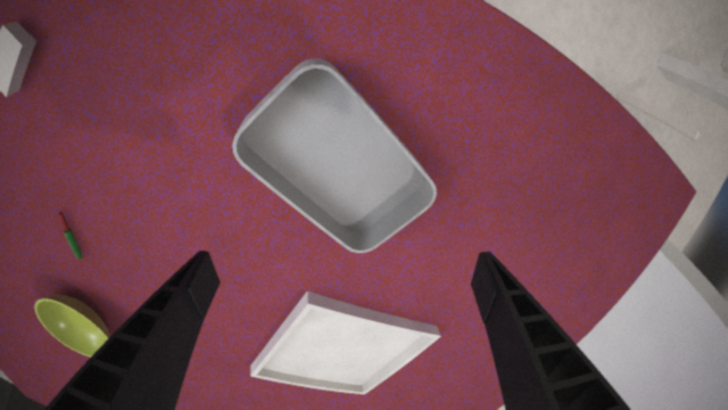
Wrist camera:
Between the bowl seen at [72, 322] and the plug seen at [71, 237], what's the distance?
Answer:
0.158 metres
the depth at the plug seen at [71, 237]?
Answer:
0.190 metres
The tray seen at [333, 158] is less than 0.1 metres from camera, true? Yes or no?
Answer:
no
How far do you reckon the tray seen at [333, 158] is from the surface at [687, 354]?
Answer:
0.917 metres
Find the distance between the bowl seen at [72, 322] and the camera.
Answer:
0.247 metres
